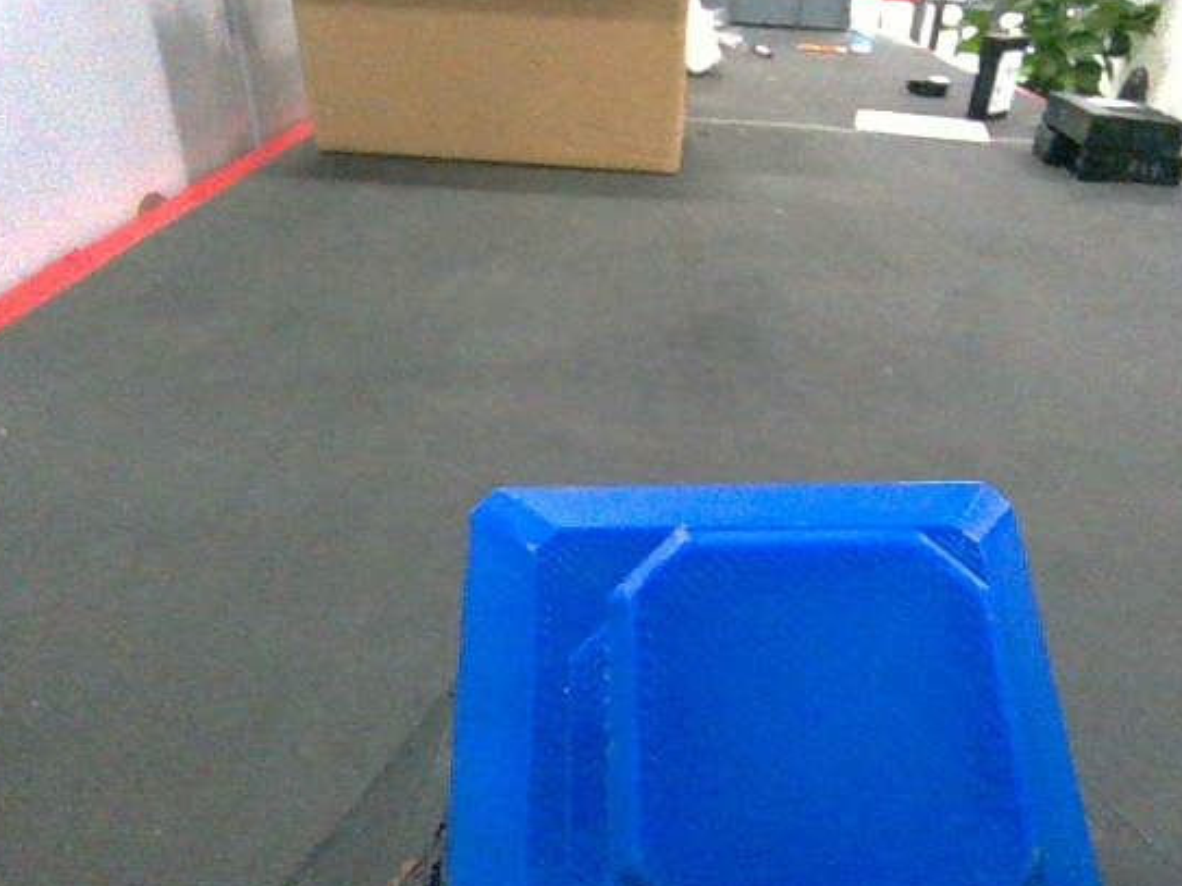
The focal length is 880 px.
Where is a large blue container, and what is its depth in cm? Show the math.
Location: (765, 756)
Opposite edges: (458, 734), (1063, 734)
Apparent size = 1063 − 458 = 605 px
Actual size ≈ 4.4 cm
Distance from the camera = focal length × actual size ÷ apparent size = 880 × 4.4 ÷ 605 = 6.4 cm
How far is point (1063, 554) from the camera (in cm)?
46.9
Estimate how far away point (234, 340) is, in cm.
64.7
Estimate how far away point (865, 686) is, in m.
0.064
